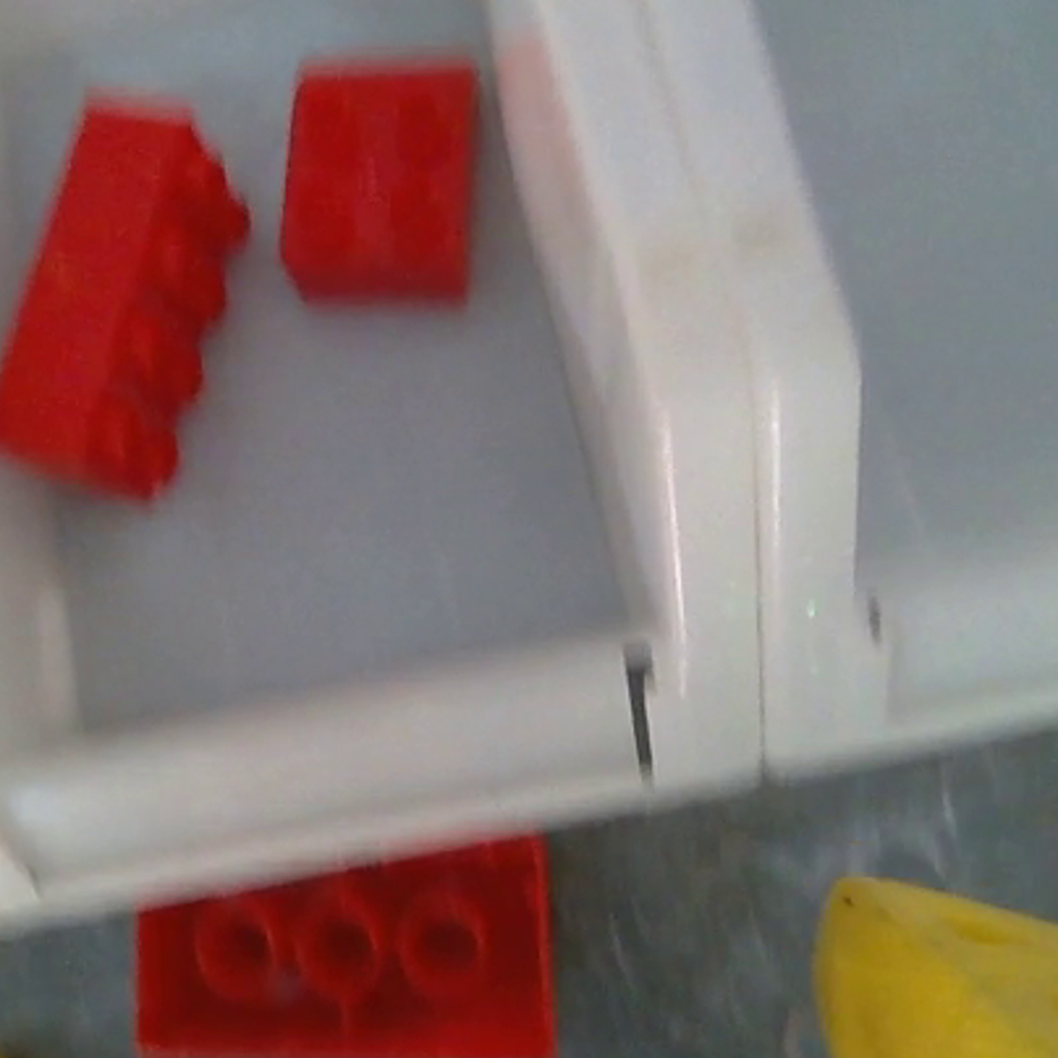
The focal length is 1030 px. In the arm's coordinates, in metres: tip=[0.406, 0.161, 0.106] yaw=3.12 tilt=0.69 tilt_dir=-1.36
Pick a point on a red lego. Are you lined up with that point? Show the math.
Red lego: pixel (399, 965)
Going straight down, the gripper lands at: (482, 868)
Offset right in the picture ≈ -0.014 m
Offset up in the picture ≈ -0.014 m
Picture right, in the arm's axes = (cos(yaw), sin(yaw)) = (cos(3.12), sin(3.12)) = (-1.000, 0.022)
Picture up, in the arm's axes = (-sin(yaw), cos(yaw)) = (-0.022, -1.000)
Move = offset right · picture right + offset up · picture up = -0.014 · (-1.000, 0.022) + (-0.014) · (-0.022, -1.000) = (0.014, 0.014) m
Target = tip + move = (0.406, 0.161) + (0.014, 0.014) = (0.420, 0.175) m
Length of the move = √(0.014² + 0.014²) = 0.01980 m
Lined up (within 0.02 m)? 0.01980 < 0.02, so yes
